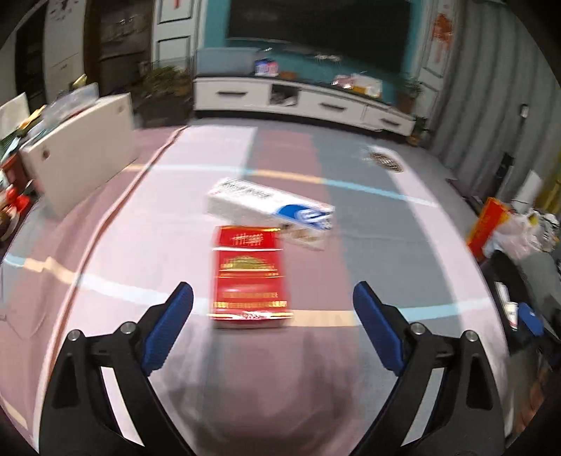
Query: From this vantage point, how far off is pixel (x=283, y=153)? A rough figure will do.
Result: 14 inches
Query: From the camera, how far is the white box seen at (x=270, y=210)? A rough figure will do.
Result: 9 inches
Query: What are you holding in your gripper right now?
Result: Nothing.
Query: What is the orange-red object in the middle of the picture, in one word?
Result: Box
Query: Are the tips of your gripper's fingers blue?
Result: Yes, they are blue.
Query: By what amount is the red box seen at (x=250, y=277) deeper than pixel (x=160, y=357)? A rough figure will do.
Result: 4 inches
